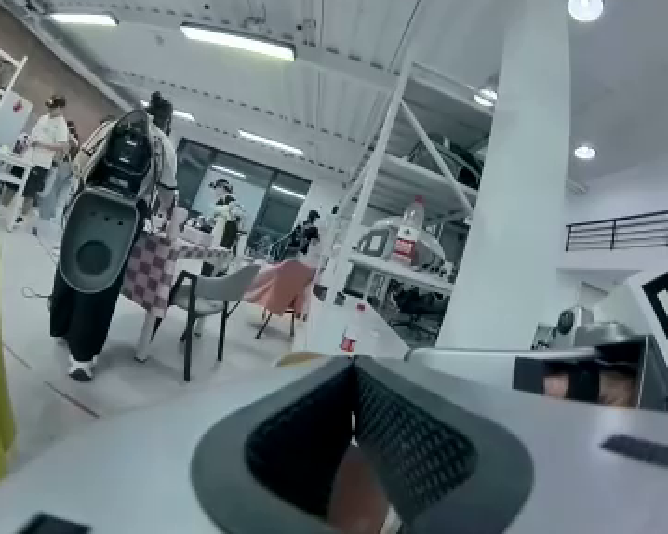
Which one is deeper in the image, the point at [399, 58] or the point at [183, 144]?
Answer:
The point at [183, 144].
Please tell me the depth of the point at [430, 159] as seen from the camera.
Answer:
114 cm.
Which is nearer to us in this shot, the point at [170, 380] or the point at [408, 36]?
Answer:
The point at [170, 380].
Which is nearer to the camera, would you say: the point at [464, 41] or the point at [421, 384]?
Answer:
The point at [421, 384].
